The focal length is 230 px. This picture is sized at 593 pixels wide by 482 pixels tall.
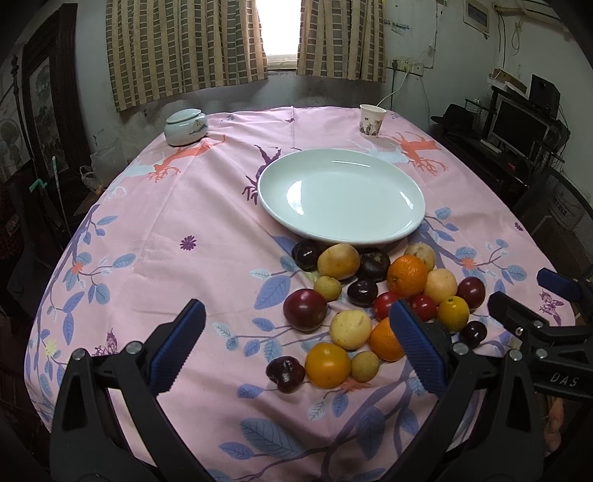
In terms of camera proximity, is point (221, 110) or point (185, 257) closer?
point (185, 257)

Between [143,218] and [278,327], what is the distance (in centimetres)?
29.9

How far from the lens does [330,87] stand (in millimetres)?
1069

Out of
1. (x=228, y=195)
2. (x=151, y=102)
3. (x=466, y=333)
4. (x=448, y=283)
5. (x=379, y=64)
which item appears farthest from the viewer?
(x=151, y=102)

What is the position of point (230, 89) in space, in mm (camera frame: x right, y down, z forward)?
(-364, -804, 1033)

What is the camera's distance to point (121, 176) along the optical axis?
436 millimetres

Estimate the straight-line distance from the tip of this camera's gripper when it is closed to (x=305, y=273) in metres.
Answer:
0.124

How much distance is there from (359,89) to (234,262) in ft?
4.136

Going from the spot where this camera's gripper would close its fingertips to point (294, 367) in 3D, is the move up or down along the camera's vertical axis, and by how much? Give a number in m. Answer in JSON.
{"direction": "down", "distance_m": 0.073}

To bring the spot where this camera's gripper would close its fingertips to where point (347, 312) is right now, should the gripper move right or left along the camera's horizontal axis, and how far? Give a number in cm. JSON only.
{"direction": "right", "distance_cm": 4.6}

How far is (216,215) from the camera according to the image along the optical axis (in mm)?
334

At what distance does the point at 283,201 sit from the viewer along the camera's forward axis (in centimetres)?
34.0

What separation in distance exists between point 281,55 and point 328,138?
0.852 meters

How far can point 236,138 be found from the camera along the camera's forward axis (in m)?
0.541

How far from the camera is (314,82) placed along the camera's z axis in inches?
41.15

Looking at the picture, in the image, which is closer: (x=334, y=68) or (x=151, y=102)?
(x=334, y=68)

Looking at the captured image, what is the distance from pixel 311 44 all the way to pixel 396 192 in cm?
98.6

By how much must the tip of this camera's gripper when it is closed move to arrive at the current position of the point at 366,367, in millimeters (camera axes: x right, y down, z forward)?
(59, 76, 31)

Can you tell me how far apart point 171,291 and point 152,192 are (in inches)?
10.07

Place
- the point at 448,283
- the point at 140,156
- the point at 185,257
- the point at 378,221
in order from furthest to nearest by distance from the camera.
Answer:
the point at 140,156 > the point at 378,221 > the point at 185,257 > the point at 448,283

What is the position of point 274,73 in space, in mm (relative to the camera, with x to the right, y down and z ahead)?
(-116, -871, 1000)

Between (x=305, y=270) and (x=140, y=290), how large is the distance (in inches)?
8.32

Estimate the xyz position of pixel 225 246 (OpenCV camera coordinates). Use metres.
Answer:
(-0.092, 0.014, 0.290)

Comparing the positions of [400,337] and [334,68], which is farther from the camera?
[334,68]

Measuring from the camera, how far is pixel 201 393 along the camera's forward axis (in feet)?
0.504

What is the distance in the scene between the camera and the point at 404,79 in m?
1.016

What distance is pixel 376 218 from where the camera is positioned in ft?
1.036
